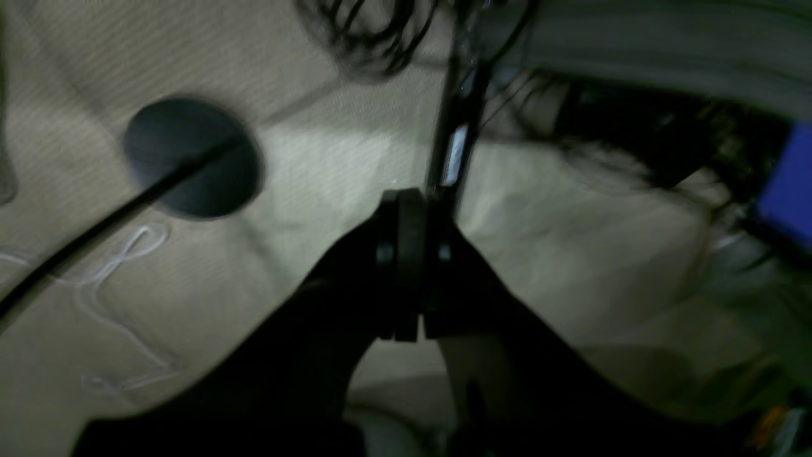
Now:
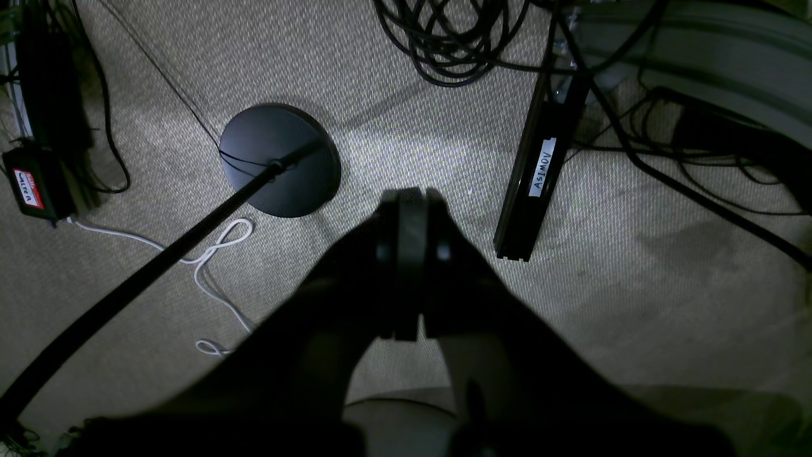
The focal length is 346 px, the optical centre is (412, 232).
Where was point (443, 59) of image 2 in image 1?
[362, 57]
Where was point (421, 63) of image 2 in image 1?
[341, 60]
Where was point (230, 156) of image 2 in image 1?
[138, 152]
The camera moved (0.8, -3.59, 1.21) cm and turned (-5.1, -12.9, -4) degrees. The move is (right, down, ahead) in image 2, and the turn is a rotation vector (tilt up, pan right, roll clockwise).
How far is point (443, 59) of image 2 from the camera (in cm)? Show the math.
In image 1: (362, 57)
Lens distortion: small
Without the rotation = (362, 57) rotated by (5.1, 12.9, 4) degrees = (454, 17)
Parallax in y = 17 - 59 = -42 px
Pixels from centre = 17 - 232 = -215 px
Depth = (focal length × move down - pixels from centre × move ahead) / parallax = (346 × (-3.59) - (-215) × 1.21) / (-42) = (-1242.14 - (-260.15)) / (-42) = -981.99 / (-42) = 23.4 cm
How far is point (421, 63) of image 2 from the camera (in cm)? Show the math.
In image 1: (341, 60)
Lens distortion: small
Without the rotation = (341, 60) rotated by (5.1, 12.9, 4) degrees = (432, 21)
Parallax in y = 21 - 63 = -42 px
Pixels from centre = 21 - 232 = -211 px
Depth = (focal length × move down - pixels from centre × move ahead) / parallax = (346 × (-3.59) - (-211) × 1.21) / (-42) = (-1242.14 - (-255.31)) / (-42) = -986.83 / (-42) = 23.5 cm
